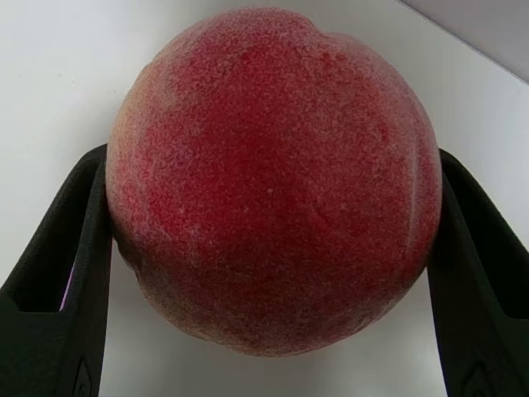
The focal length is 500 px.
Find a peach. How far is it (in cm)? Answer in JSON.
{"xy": [274, 160], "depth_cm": 9.1}
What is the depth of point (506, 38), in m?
0.164
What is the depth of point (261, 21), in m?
0.101
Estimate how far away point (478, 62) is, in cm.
17.9
